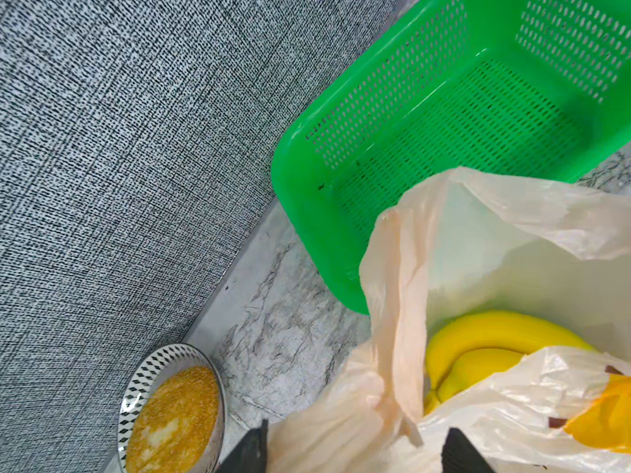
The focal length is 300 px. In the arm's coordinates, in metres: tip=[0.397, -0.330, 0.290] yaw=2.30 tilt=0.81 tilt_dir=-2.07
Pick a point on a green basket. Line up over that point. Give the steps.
Green basket: pixel (498, 83)
Going straight down, the gripper lands at: (428, 386)
Gap right in the picture: about 0.114 m
Gap up in the picture: about 0.347 m
Picture right, in the arm's axes = (cos(yaw), sin(yaw)) = (cos(2.30), sin(2.30)) = (-0.666, 0.746)
Picture up, in the arm's axes = (-sin(yaw), cos(yaw)) = (-0.746, -0.666)
Move = gap right * picture right + gap up * picture up = 0.114 * (-0.666, 0.746) + 0.347 * (-0.746, -0.666) = (-0.335, -0.146) m
Goal = tip + move = (0.397, -0.330) + (-0.335, -0.146) = (0.062, -0.476) m
Length of the move = sqrt((-0.335)^2 + (-0.146)^2) = 0.365 m
Lined up already (within 0.02 m)? 0.365 >= 0.02, so no
